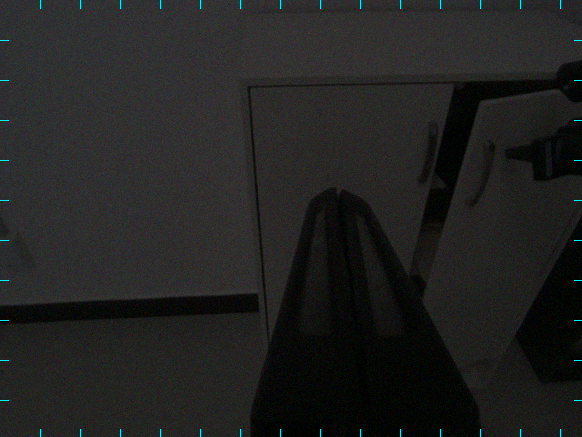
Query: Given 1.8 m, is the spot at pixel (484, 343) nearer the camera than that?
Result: Yep.
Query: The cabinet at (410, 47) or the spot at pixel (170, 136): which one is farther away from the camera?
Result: Of the cabinet at (410, 47) and the spot at pixel (170, 136), the one sitting further away is the spot at pixel (170, 136).
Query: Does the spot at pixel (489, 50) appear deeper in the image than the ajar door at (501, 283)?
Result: Nope.
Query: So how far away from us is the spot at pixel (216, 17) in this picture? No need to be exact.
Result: The distance from the camera to the spot at pixel (216, 17) is 0.70 m.
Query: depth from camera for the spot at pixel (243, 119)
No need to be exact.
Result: The spot at pixel (243, 119) has a depth from the camera of 0.49 m.
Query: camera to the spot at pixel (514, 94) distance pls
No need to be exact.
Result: The camera is separated from the spot at pixel (514, 94) by 0.52 m.
